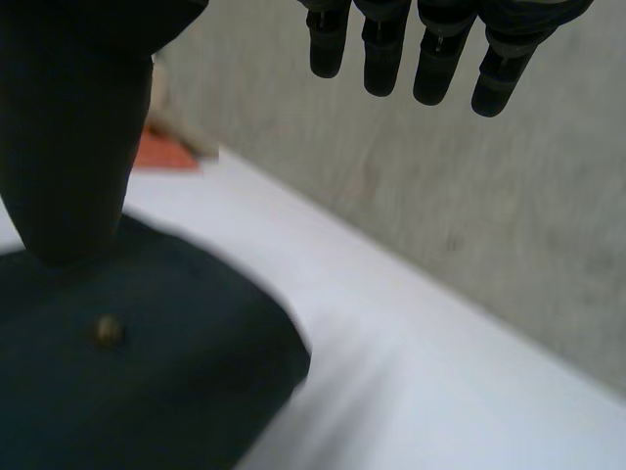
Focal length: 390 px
From where this photo was taken, how far away is the point at 307,190? Answer: about 75.9 cm
From where this photo was taken, how far away is the point at 292,27? Answer: about 72.0 cm
From where this photo was taken, how far away is the point at 412,186? Answer: about 65.7 cm
From where this photo was taken, how far away is the point at 245,38? Answer: about 77.5 cm
From where this photo was taken, how far away is the point at 352,336? Answer: about 40.6 cm
From where this photo was taken, how far away is the point at 483,164? Answer: about 59.6 cm
Can you tell how far the point at 370,348 is from the camera? Answer: about 40.2 cm
